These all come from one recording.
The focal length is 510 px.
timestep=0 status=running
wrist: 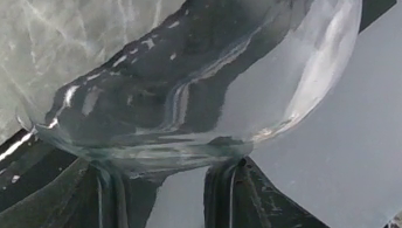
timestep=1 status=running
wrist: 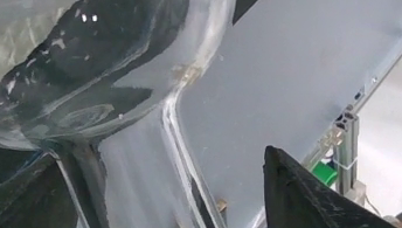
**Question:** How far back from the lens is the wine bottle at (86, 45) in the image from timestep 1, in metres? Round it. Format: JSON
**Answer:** {"answer_m": 0.11}

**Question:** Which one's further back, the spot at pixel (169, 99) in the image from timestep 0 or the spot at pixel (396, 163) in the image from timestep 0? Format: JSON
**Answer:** {"answer": "spot at pixel (396, 163) in the image from timestep 0"}

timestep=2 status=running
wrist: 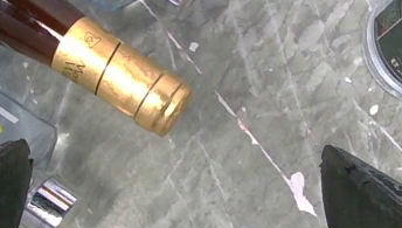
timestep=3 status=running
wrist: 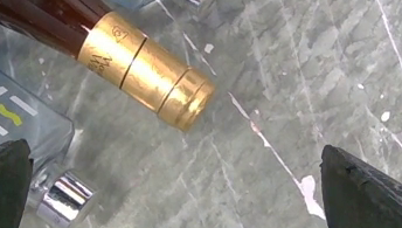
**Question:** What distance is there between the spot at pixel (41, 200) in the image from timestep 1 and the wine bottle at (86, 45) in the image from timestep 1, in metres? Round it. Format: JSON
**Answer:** {"answer_m": 0.03}

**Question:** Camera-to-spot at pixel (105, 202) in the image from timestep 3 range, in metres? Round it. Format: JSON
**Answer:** {"answer_m": 0.37}

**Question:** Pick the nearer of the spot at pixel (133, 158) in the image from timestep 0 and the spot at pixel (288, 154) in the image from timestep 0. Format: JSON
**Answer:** {"answer": "spot at pixel (133, 158) in the image from timestep 0"}

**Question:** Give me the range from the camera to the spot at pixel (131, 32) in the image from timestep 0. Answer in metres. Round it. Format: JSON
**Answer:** {"answer_m": 0.10}

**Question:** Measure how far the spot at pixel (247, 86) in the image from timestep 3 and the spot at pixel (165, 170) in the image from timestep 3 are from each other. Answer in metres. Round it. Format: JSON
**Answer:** {"answer_m": 0.09}

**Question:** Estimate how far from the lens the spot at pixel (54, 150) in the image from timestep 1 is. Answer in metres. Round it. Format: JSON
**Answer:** {"answer_m": 0.12}

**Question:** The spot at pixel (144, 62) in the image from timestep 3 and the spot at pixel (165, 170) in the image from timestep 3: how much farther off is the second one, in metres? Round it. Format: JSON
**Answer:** {"answer_m": 0.14}

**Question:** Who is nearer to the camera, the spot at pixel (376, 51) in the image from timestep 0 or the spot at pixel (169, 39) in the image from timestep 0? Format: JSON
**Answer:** {"answer": "spot at pixel (169, 39) in the image from timestep 0"}

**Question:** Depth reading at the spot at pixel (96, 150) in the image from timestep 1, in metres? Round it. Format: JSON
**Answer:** {"answer_m": 0.12}

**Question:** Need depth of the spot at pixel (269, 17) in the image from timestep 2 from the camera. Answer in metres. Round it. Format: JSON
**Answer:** {"answer_m": 0.39}

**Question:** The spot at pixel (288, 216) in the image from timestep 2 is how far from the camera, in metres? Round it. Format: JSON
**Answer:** {"answer_m": 0.36}

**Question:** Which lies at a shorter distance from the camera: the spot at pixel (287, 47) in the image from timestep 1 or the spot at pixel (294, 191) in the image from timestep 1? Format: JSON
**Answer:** {"answer": "spot at pixel (294, 191) in the image from timestep 1"}

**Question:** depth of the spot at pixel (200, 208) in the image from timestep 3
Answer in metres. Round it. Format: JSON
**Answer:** {"answer_m": 0.37}

